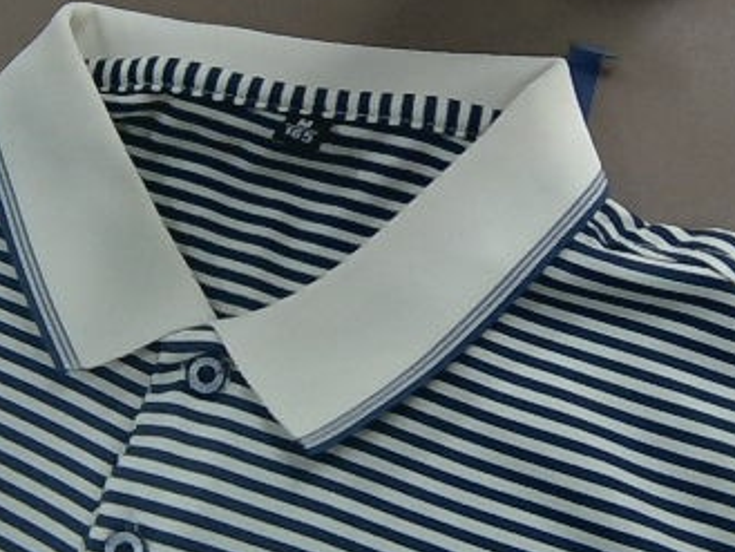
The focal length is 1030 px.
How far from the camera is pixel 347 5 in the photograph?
1.086ft

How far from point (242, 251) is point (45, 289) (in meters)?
0.057

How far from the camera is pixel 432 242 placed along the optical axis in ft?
0.953

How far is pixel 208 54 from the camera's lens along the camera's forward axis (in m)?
0.316

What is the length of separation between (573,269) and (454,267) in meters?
0.033

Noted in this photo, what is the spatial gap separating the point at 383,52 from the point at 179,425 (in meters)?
0.126

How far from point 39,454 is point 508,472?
12.9 cm

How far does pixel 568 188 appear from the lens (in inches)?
11.27

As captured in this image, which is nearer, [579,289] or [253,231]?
[579,289]

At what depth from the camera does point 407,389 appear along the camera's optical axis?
279 mm

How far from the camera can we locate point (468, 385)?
0.932 ft

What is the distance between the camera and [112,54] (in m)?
0.322

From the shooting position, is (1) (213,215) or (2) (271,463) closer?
(2) (271,463)

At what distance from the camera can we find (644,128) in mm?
305

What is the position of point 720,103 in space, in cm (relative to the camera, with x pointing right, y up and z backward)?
(10.6, 5.2, -30.3)

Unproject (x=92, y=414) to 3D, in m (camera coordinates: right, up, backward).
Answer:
(-0.076, -0.038, -0.295)

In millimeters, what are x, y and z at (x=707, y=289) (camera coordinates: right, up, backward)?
(91, -4, -275)

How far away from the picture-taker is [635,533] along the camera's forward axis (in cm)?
26.5

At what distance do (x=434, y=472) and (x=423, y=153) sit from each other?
9.2cm

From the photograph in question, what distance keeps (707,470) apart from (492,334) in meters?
0.067
